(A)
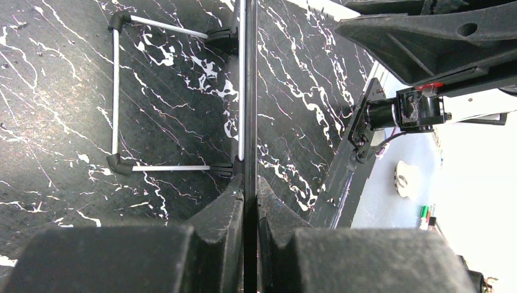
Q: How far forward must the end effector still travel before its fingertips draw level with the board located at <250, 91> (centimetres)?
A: 1.4 cm
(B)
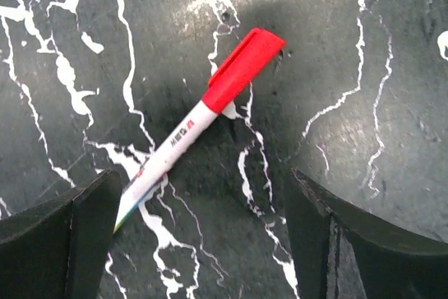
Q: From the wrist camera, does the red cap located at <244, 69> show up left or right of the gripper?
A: right
